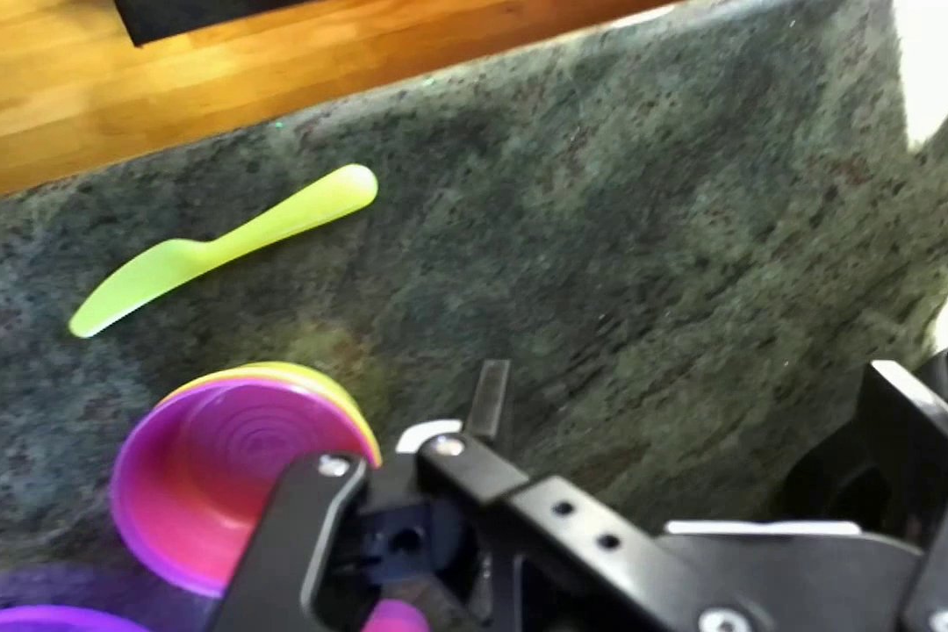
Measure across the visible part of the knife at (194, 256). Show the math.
Real size: about 16.9 cm
Endpoints: (73, 314), (373, 173)
Apparent size = sqrt((373 - 73)^2 + (314 - 173)^2) = 331 px
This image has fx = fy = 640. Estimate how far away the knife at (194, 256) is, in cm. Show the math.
Distance = focal length * real size / apparent size = 640 * 16.9 / 331 = 32.7 cm
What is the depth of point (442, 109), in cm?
34.4
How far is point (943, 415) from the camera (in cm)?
12.9
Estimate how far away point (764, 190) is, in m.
0.395
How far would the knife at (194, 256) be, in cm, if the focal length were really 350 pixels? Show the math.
Distance = focal length * real size / apparent size = 350 * 16.9 / 331 = 17.9 cm
